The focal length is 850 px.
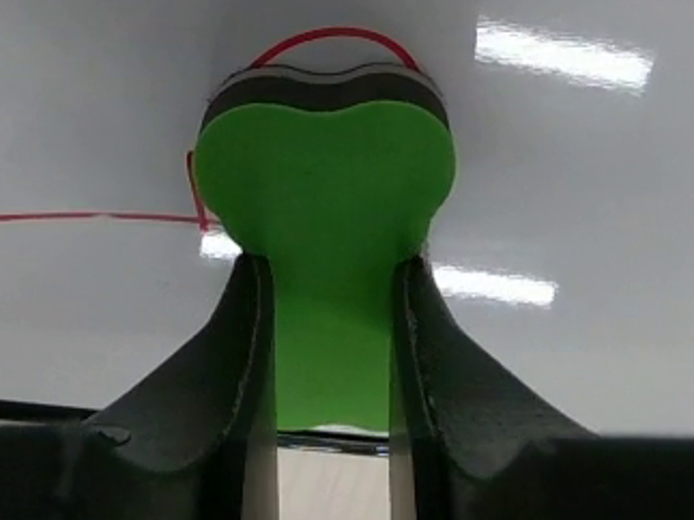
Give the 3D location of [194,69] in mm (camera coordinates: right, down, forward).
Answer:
(-25, -31, 136)

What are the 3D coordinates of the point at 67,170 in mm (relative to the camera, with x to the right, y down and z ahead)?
(-50, -16, 149)

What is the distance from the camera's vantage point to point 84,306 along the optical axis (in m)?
0.17

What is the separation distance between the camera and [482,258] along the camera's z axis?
158mm

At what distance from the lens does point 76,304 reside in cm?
16.9

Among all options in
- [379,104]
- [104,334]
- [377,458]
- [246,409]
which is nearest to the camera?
[246,409]

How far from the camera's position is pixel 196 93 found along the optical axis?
0.454ft

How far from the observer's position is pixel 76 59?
13.5 centimetres

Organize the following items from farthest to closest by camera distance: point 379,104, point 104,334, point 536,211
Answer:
1. point 104,334
2. point 536,211
3. point 379,104

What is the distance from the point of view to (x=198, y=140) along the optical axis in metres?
0.13

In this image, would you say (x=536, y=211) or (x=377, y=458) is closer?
(x=536, y=211)

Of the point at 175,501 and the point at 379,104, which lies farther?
the point at 379,104

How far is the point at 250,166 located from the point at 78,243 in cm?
4.6

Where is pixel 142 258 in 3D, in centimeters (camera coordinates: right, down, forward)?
(-3.9, 0.0, 16.1)

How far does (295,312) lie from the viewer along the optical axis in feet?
0.49

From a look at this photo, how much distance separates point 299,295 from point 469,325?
40 mm

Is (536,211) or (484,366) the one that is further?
(536,211)

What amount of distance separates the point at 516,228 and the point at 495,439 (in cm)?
8.4

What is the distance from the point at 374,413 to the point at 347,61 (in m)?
0.07

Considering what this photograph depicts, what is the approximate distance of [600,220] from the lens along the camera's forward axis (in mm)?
152

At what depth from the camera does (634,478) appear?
3.9cm

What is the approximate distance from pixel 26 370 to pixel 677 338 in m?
0.13

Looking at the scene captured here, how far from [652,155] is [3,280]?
4.87 inches
